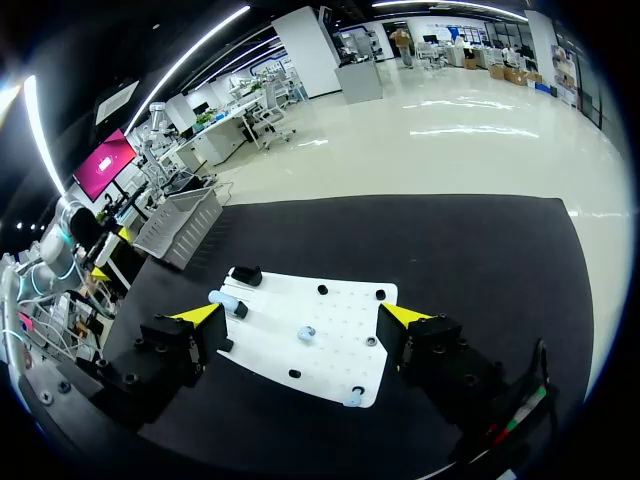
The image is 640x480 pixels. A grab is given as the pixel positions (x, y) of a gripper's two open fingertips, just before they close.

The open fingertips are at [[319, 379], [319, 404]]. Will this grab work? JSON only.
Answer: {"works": false, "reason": "misses"}

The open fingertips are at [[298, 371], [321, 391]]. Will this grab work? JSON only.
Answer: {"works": false, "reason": "finger_hits_object"}

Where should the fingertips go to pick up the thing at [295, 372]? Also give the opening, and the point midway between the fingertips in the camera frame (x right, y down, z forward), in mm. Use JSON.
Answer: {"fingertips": [[295, 386], [297, 363]], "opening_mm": 32, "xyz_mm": [-14, 173, 217]}

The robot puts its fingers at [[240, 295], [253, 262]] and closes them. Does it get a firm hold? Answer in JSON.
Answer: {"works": true}

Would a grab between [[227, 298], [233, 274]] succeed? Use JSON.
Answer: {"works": false, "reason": "slips"}

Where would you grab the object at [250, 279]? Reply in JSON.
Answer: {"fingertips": [[245, 291], [251, 267]]}

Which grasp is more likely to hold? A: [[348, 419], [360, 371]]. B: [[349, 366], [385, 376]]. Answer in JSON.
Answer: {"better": "A", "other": "misses"}

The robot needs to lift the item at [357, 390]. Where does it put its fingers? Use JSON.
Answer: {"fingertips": [[339, 397], [368, 403]]}

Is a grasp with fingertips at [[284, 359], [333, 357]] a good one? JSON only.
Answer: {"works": false, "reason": "misses"}

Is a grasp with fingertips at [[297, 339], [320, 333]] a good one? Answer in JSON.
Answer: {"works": true}

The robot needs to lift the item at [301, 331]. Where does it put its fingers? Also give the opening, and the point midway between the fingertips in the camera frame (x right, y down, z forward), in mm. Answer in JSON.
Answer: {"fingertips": [[295, 336], [323, 333]], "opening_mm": 37, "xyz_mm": [1, 128, 245]}

